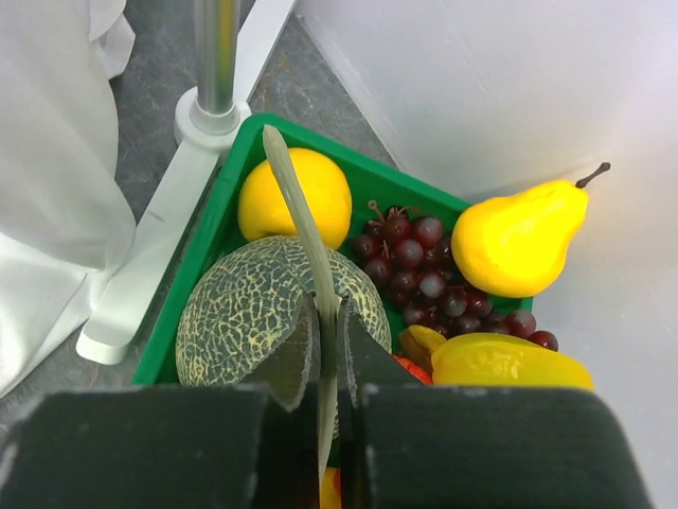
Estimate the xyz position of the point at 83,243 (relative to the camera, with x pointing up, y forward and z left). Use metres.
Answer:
(0.006, 0.201, 0.124)

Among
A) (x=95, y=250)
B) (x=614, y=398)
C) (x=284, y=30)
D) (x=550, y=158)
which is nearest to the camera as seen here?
(x=95, y=250)

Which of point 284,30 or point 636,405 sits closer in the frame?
point 636,405

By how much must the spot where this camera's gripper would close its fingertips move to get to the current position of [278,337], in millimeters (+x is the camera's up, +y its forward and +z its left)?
(-17, 39, 25)

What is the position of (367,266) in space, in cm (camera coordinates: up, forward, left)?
(-0.8, 30.4, -2.2)

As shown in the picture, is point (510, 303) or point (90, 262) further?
point (510, 303)

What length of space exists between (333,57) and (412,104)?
0.316 feet

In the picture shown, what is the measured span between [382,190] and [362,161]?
0.091 feet

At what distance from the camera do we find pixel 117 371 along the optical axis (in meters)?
0.27

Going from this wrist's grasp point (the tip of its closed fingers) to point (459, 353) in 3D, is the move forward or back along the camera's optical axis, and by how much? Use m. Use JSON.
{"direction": "forward", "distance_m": 0.096}

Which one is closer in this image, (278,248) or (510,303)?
(278,248)

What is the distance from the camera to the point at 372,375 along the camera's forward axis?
0.274ft

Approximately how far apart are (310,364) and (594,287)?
29.0 centimetres

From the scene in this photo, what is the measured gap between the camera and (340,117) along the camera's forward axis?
378 mm

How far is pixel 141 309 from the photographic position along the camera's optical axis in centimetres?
26.4

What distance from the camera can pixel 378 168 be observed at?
304 millimetres

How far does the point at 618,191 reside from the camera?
259 mm

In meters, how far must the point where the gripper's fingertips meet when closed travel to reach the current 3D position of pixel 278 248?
0.08

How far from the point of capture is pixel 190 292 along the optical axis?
0.772 ft

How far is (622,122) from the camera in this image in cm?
23.9

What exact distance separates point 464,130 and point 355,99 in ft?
0.37

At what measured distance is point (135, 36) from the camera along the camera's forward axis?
0.33 meters

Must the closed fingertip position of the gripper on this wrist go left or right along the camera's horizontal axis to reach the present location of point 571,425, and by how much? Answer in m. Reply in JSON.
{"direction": "right", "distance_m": 0.020}

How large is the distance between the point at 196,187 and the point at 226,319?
140 millimetres

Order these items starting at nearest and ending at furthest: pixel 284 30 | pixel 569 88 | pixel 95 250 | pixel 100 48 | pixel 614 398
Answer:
pixel 95 250 → pixel 569 88 → pixel 100 48 → pixel 614 398 → pixel 284 30

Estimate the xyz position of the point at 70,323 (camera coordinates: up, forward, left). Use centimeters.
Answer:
(-4.3, 25.9, 16.9)

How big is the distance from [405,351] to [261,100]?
24.1 centimetres
